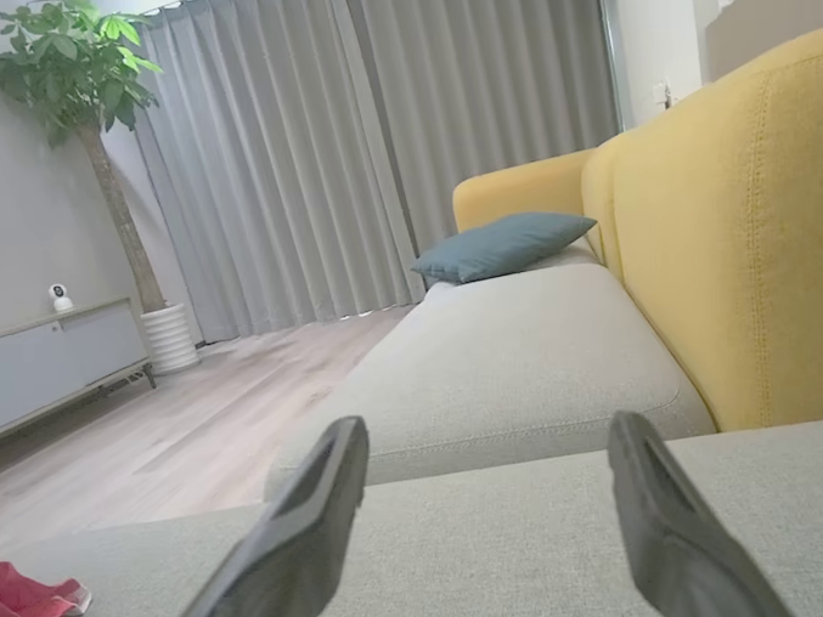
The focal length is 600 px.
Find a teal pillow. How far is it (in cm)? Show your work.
Pixel: (497, 248)
Opposite edges: (425, 275), (585, 217)
Span in the image = √((585 - 425)² + (275 - 217)²) = 170 px
Physical span ≈ 52.7 cm
Distance = focal length · physical span / span in the image = 600 · 52.7 / 170 = 186.0 cm
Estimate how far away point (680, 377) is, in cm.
74.6
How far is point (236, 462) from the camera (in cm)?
179.5
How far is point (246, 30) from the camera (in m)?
3.592
